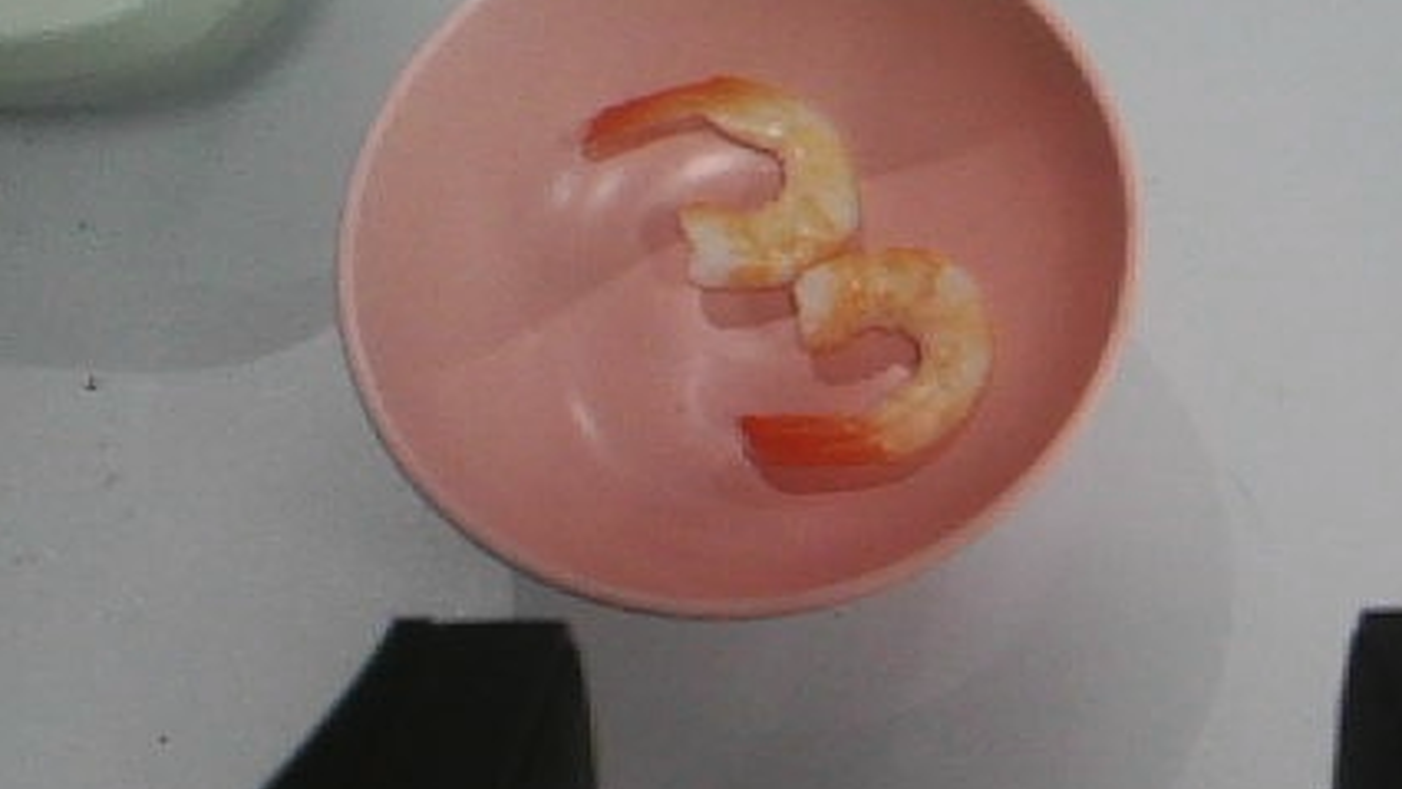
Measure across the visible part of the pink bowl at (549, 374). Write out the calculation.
Physical size ~ 13.2 cm
Opposite edges: (341, 255), (1133, 255)
Apparent size = 1133 - 341 = 792 px
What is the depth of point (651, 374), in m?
0.318
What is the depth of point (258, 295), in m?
0.335
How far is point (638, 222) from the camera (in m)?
0.325
